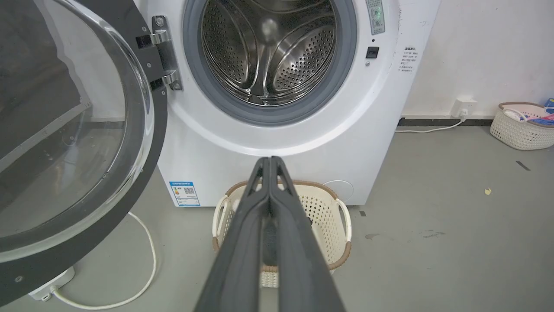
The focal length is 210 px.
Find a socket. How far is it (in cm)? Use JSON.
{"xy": [464, 103], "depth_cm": 100.3}
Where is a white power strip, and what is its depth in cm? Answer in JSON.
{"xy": [45, 293], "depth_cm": 47.7}
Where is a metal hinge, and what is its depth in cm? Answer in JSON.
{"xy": [160, 37], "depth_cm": 38.5}
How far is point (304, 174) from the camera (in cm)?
58.4
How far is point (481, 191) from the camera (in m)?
0.746
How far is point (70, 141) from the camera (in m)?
0.315
